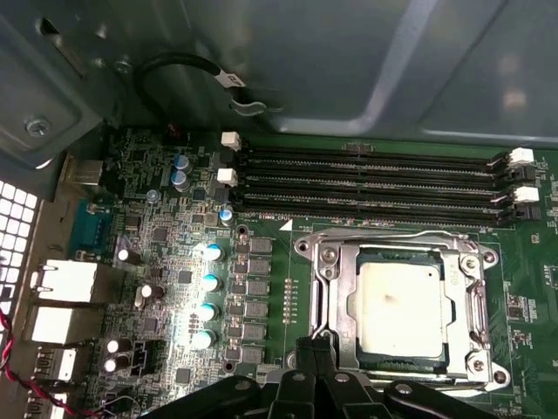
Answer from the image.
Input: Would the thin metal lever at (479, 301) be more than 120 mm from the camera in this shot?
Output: yes
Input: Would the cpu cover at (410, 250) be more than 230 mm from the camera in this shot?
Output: no
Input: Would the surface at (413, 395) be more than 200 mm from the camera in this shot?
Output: no
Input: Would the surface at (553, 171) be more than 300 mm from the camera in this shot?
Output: no
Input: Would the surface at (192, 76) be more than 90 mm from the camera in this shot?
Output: yes
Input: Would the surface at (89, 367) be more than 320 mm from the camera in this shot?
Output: no
